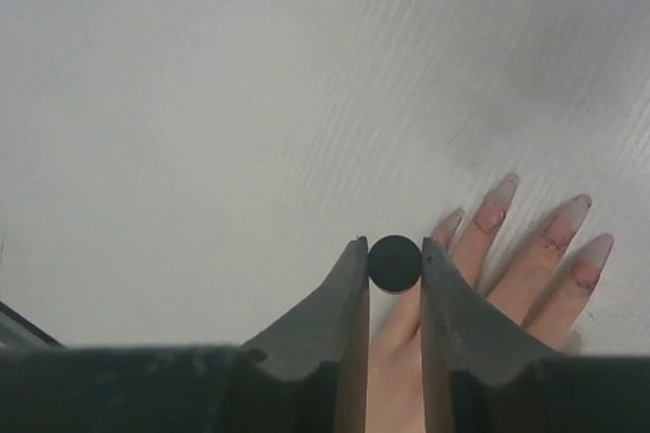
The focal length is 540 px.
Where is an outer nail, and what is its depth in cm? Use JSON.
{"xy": [493, 210], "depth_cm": 22.7}
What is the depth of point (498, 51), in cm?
21.3
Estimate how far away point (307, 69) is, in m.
0.244
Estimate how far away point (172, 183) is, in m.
0.293
